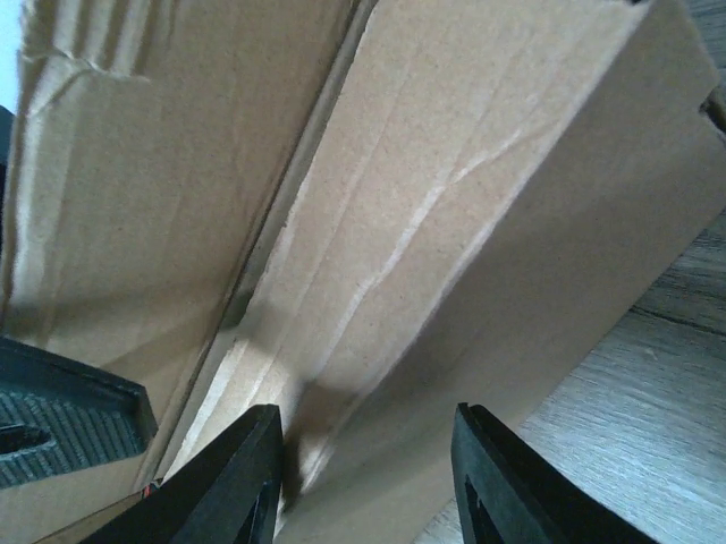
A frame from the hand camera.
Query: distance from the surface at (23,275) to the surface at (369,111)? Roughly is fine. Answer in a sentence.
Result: I get 3 inches.
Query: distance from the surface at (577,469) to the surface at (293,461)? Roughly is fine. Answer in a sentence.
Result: I get 4 inches.
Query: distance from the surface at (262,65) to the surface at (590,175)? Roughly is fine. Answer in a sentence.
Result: I get 2 inches.
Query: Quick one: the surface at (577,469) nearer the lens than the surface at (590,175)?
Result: nope
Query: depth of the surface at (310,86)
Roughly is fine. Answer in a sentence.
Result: The surface at (310,86) sits about 3 inches away.
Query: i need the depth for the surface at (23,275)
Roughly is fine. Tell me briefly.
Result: Approximately 3 inches.
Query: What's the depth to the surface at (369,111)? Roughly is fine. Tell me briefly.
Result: 3 inches, roughly.
